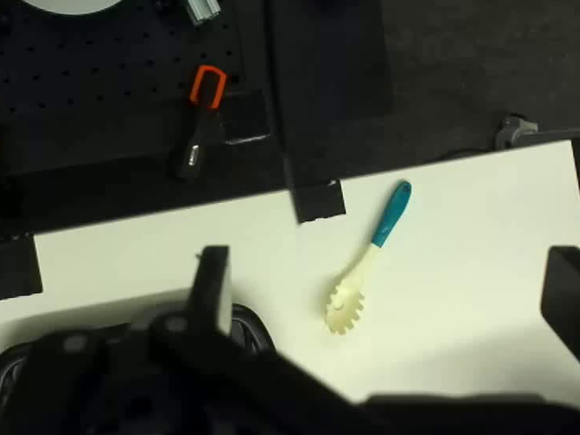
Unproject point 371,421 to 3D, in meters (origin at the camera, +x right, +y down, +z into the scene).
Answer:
(0.011, 0.028, 0.083)

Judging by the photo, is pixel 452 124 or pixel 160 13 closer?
pixel 160 13

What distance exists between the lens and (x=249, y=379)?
9.3 cm

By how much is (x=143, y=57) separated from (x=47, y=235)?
0.627 ft

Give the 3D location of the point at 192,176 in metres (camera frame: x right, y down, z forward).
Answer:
(-0.095, -0.041, 0.565)

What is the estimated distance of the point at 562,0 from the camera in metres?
1.50

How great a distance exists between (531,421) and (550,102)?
158.6cm

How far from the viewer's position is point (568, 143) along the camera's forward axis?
2.122 ft

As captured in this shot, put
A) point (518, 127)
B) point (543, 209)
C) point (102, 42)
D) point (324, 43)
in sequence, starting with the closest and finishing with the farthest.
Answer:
point (102, 42) < point (324, 43) < point (543, 209) < point (518, 127)

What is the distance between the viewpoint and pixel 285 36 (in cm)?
58.6

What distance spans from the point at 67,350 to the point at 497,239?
1.943 feet

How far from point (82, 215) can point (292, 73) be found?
25.3 cm

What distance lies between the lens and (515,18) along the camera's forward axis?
4.809 ft

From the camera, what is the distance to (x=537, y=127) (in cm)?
150.5

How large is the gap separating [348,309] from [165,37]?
12.75 inches

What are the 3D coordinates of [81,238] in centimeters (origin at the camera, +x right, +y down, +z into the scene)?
(-19.0, 1.9, 52.4)

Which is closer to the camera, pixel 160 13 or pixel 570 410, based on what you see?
pixel 570 410

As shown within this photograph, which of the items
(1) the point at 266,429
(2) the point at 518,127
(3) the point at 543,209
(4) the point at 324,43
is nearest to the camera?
(1) the point at 266,429

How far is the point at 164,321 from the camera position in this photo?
0.12m

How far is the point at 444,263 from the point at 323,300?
13.7 centimetres

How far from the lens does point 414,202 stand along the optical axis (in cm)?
60.4

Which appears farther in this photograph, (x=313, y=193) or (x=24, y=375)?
(x=313, y=193)

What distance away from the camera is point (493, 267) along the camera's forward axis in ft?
2.09
